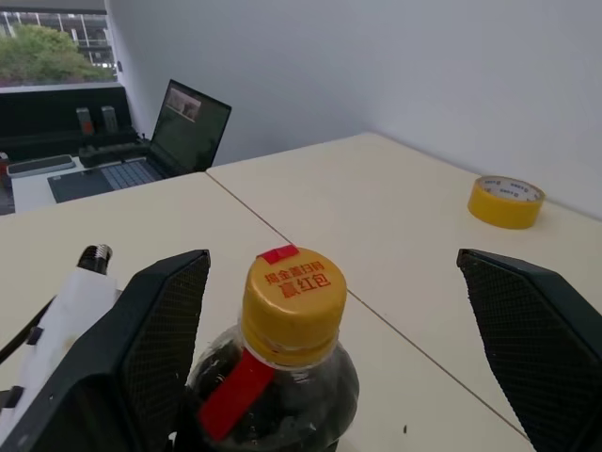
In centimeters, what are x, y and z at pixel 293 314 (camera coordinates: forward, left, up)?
(9.3, 0.0, -2.3)

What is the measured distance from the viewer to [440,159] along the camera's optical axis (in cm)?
68.2

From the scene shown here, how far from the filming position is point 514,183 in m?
0.514

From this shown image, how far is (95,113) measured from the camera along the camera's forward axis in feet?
4.860

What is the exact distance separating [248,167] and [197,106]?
0.885ft

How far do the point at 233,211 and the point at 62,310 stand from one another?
1.236ft

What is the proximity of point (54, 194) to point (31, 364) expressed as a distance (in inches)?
30.22

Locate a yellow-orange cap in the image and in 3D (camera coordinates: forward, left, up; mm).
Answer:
(293,298), at (97, 1, -19)

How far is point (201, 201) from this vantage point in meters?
0.514

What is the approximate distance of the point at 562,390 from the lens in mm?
64

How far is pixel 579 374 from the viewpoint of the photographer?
0.200 feet

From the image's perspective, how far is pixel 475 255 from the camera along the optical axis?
9.6cm

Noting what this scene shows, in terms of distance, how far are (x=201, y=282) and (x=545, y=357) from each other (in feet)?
0.255

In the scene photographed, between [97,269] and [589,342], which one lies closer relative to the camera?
[589,342]

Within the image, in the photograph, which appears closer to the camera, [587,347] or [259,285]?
[587,347]

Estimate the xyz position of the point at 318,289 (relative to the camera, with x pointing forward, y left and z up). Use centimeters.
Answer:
(10.1, -0.6, -1.8)

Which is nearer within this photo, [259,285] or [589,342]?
[589,342]

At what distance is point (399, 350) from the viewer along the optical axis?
305 millimetres

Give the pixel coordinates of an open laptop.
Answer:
(180,131)
